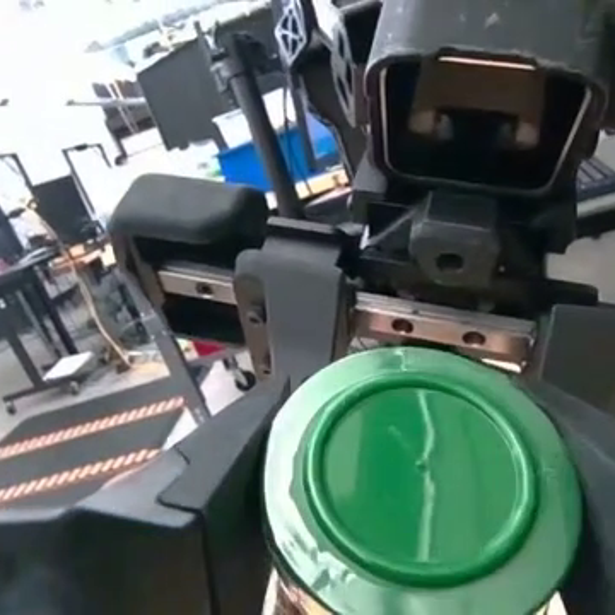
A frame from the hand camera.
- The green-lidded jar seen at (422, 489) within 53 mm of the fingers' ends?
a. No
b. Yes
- b.
